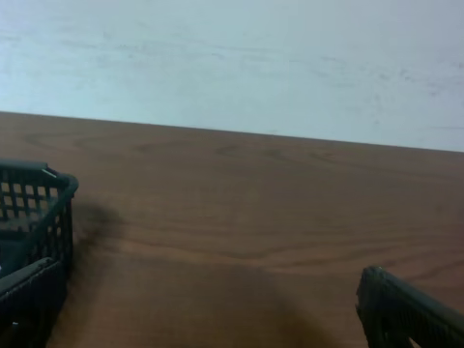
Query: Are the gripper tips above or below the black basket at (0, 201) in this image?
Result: Below.
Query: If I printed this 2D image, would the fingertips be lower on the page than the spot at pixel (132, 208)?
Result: Yes.
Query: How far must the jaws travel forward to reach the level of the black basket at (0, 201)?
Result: Approx. 193mm.
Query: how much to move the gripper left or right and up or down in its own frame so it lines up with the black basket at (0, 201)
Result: 206mm to the left, then 81mm down.
